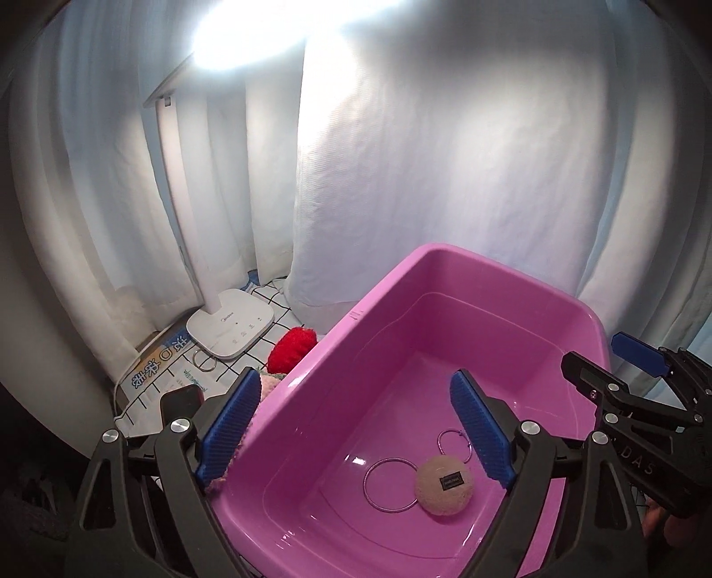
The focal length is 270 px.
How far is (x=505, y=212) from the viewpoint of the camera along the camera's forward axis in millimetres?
269

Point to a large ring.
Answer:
[390, 486]

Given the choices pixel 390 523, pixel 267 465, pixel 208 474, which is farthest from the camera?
pixel 390 523

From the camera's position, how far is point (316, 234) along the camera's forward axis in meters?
0.31

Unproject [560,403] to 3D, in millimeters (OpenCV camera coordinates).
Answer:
(233, 123, 231)

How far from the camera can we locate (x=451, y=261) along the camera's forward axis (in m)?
0.32

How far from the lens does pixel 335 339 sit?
203 millimetres

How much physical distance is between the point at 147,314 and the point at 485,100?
60.7 cm

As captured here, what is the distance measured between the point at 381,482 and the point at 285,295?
34.4 centimetres

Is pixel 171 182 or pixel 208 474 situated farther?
pixel 171 182

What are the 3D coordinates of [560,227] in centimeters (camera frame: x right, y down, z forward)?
(21.8, -7.3, 22.7)

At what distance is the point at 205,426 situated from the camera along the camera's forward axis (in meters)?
0.07

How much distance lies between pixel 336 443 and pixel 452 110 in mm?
402

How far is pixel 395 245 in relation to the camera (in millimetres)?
364

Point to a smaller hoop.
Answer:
(454, 445)

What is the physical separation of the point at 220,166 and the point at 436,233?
1.234ft

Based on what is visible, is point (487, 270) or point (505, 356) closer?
point (487, 270)

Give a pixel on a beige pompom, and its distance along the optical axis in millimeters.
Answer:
(444, 485), 230 millimeters

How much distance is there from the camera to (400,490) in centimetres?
26.0

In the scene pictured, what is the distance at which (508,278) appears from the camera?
0.29 meters
